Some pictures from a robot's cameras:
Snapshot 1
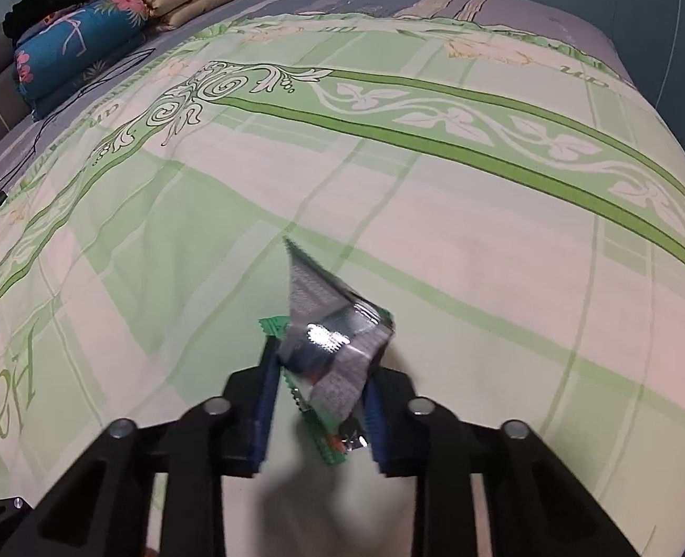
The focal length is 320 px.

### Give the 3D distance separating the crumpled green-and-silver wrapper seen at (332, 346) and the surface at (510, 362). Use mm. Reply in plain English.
Best guess: 85 mm.

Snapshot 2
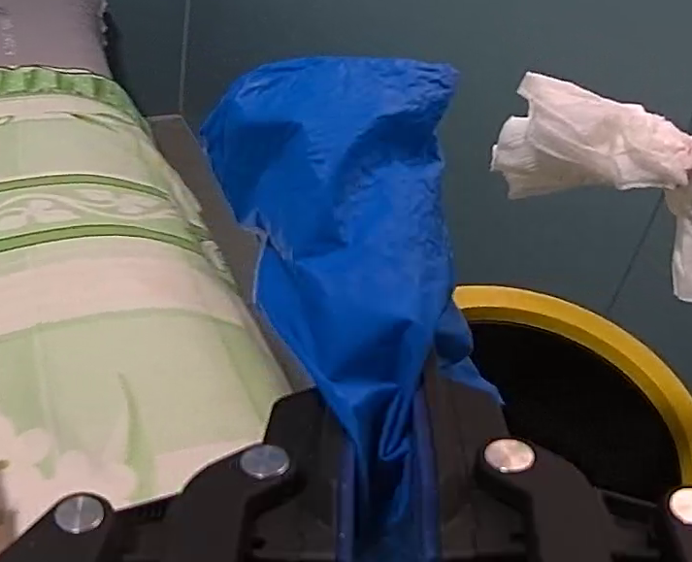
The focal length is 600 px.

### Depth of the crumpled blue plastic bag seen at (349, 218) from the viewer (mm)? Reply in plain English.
It's 104 mm away.

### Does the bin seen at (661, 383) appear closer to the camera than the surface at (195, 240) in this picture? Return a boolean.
true

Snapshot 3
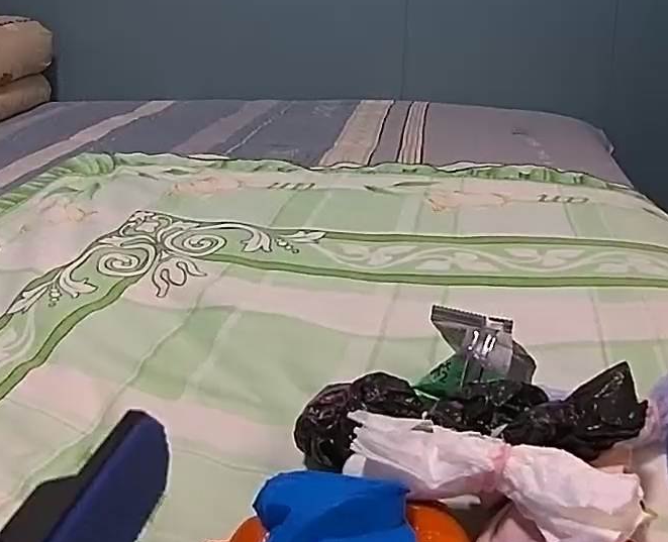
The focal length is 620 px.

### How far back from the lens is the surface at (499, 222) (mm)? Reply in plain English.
666 mm or so.

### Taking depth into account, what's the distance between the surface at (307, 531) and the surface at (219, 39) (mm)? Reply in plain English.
Straight line: 1790 mm.

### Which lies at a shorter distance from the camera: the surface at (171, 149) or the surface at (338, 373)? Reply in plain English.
The surface at (338, 373).

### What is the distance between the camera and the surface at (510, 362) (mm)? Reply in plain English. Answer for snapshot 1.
Around 126 mm.

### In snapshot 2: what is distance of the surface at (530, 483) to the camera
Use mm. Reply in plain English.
Roughly 77 mm.

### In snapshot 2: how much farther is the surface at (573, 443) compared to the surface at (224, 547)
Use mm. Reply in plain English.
Roughly 410 mm.

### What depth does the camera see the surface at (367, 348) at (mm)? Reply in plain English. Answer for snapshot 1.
Its depth is about 94 mm.

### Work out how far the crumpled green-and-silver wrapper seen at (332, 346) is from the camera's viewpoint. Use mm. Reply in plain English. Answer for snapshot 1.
That's 96 mm.

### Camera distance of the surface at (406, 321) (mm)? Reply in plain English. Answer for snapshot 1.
That's 148 mm.

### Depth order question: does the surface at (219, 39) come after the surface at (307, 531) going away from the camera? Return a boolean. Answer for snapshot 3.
true

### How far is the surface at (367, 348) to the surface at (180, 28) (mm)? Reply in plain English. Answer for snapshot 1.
Approximately 1561 mm.

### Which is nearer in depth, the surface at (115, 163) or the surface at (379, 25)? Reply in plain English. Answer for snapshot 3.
I'd say the surface at (115, 163).

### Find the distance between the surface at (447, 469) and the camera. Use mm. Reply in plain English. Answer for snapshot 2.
Roughly 84 mm.

